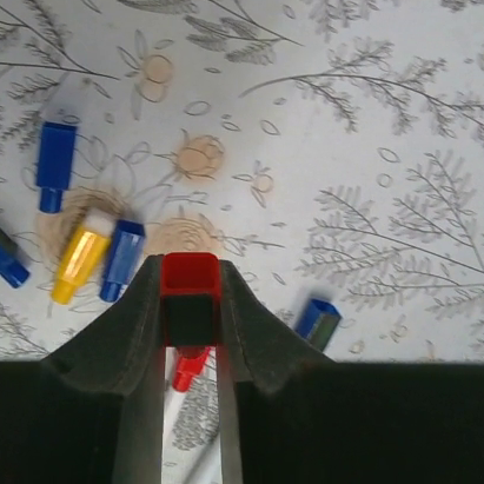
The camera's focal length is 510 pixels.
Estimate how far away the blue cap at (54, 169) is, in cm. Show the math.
True size ≈ 3.5 cm
Endpoints: (49, 212), (60, 124)
Apparent size = √((60 − 49)² + (212 − 124)²) = 89 px
Depth = focal length × true size / apparent size = 510 × 3.5 / 89 = 20.1 cm
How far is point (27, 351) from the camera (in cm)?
22.2
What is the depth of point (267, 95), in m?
0.201
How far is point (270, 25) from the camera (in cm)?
19.2
